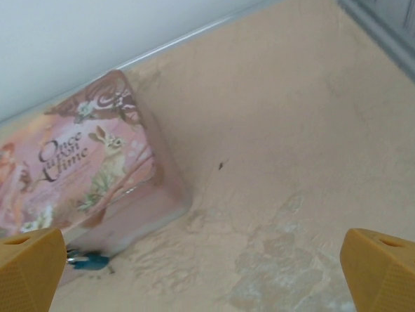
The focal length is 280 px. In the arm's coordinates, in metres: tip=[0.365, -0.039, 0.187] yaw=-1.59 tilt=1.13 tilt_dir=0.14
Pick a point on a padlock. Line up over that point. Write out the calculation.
Padlock: at (90, 261)
Going straight down, the gripper lands at: (270, 303)
Offset right in the picture ≈ -0.167 m
Offset up in the picture ≈ 0.038 m
Picture right, in the arm's axes = (cos(yaw), sin(yaw)) = (cos(-1.59), sin(-1.59)) = (-0.019, -1.000)
Picture up, in the arm's axes = (-sin(yaw), cos(yaw)) = (1.000, -0.019)
Move = offset right × picture right + offset up × picture up = -0.167 × (-0.019, -1.000) + 0.038 × (1.000, -0.019) = (0.041, 0.166) m
New position = tip + move = (0.365, -0.039) + (0.041, 0.166) = (0.406, 0.127) m
Length of the move = √(0.041² + 0.166²) = 0.171 m
Lined up to begin with (within 0.02 m)? 0.171 ≥ 0.02, so no
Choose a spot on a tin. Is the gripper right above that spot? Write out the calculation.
Tin: at (83, 164)
Going straight down, the gripper lands at: (270, 303)
Offset right in the picture ≈ -0.154 m
Offset up in the picture ≈ 0.113 m
Picture right, in the arm's axes = (cos(yaw), sin(yaw)) = (cos(-1.59), sin(-1.59)) = (-0.019, -1.000)
Picture up, in the arm's axes = (-sin(yaw), cos(yaw)) = (1.000, -0.019)
Move = offset right × picture right + offset up × picture up = -0.154 × (-0.019, -1.000) + 0.113 × (1.000, -0.019) = (0.116, 0.152) m
New position = tip + move = (0.365, -0.039) + (0.116, 0.152) = (0.481, 0.113) m
Length of the move = √(0.116² + 0.152²) = 0.191 m
Lined up (within 0.02 m)? 0.191 ≥ 0.02, so no
